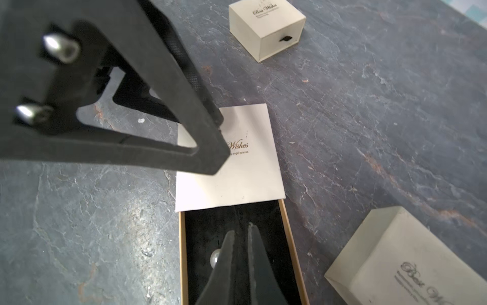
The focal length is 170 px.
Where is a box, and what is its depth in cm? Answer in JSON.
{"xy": [266, 23], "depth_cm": 22.7}
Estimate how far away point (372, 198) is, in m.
0.178
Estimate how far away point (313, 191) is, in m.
0.180
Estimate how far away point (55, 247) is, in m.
0.159
